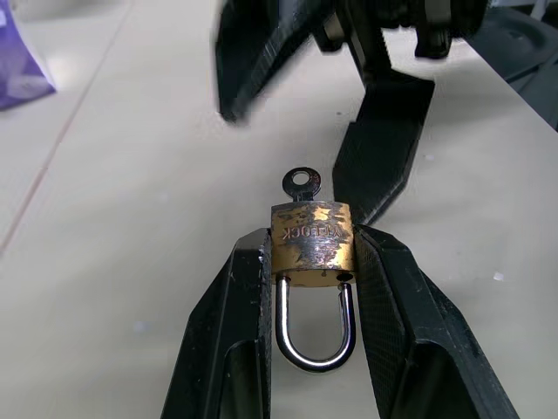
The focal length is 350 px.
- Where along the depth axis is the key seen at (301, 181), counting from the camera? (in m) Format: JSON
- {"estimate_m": 0.109}
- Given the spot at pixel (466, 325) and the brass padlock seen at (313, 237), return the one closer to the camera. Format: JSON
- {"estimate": "spot at pixel (466, 325)"}
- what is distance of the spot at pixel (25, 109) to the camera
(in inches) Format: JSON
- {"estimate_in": 13.0}
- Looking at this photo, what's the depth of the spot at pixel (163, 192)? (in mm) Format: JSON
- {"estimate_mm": 236}
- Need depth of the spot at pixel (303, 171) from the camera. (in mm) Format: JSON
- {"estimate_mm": 110}
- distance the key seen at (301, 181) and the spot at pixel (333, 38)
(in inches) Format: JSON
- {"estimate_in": 2.4}
